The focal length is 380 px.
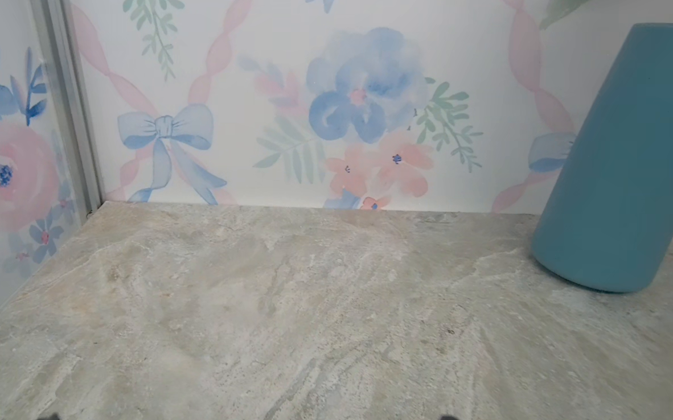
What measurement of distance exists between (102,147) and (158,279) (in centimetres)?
26.8

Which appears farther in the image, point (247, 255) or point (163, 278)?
point (247, 255)

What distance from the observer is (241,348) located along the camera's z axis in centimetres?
30.5

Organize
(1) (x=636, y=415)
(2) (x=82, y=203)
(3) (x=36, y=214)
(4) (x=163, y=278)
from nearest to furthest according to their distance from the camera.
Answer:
1. (1) (x=636, y=415)
2. (4) (x=163, y=278)
3. (3) (x=36, y=214)
4. (2) (x=82, y=203)

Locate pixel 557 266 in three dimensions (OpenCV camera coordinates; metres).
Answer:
(0.210, 0.054, 0.442)

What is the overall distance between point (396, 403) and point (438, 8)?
42.1 centimetres

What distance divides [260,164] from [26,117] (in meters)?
0.308

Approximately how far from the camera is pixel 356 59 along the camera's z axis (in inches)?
20.14

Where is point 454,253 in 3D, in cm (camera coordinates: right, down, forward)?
(12.6, 4.7, 47.5)

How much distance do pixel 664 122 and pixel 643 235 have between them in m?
0.094

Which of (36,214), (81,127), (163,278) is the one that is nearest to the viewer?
(163,278)

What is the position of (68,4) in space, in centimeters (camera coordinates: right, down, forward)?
(-34.3, -24.9, 42.9)

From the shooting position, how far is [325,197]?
578 millimetres

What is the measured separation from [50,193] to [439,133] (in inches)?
20.99

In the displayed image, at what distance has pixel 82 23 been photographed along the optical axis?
0.444 metres

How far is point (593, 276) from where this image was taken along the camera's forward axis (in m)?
0.429

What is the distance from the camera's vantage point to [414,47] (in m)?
0.516

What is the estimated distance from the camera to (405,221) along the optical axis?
1.741ft

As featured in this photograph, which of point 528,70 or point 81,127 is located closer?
point 81,127

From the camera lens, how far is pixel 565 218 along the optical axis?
0.433 meters

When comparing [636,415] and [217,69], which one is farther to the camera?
[217,69]

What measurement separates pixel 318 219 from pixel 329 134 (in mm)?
116

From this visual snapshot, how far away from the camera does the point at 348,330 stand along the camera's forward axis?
1.123 ft
